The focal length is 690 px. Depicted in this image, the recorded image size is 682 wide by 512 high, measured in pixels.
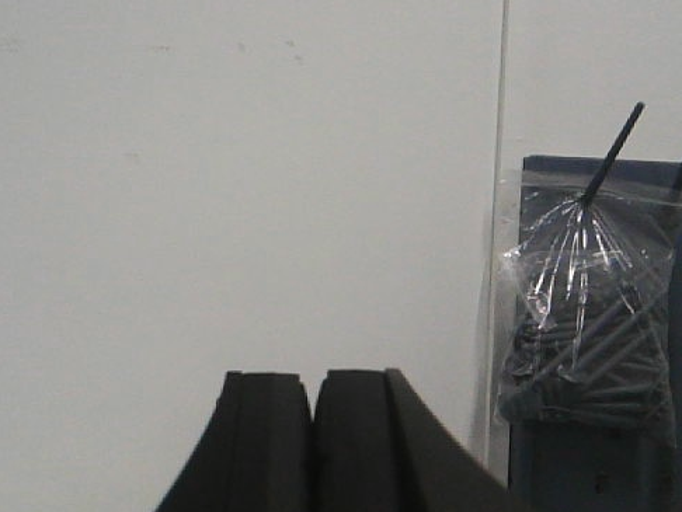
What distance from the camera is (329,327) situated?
0.77 metres

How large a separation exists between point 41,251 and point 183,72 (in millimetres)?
252

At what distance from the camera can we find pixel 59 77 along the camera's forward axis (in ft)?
2.45

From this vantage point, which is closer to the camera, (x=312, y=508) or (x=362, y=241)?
(x=312, y=508)

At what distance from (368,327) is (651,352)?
0.29 meters

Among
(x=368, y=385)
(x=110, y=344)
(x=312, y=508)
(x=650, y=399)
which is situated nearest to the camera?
(x=312, y=508)

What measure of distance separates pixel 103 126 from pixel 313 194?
24.4cm

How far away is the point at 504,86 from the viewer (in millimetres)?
783

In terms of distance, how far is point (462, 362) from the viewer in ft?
2.59

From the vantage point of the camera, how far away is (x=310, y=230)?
0.77m

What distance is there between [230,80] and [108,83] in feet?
0.44

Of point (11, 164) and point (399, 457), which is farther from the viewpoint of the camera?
point (11, 164)

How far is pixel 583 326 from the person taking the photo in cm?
71.3

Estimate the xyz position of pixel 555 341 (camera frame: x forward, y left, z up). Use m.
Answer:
(0.705, -0.213, -0.085)

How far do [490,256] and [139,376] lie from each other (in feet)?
1.36

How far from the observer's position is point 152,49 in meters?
0.75

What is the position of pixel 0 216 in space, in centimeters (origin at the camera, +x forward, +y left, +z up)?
(74.2, 37.1, 4.3)

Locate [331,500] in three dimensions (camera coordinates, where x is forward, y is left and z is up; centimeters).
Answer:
(8.3, 0.1, -2.9)

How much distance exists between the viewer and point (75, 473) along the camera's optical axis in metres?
0.75

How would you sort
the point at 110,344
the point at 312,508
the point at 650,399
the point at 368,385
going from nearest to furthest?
the point at 312,508 < the point at 368,385 < the point at 650,399 < the point at 110,344

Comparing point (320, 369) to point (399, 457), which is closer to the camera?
point (399, 457)

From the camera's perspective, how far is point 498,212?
0.78 meters

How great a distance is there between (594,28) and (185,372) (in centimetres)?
60.1
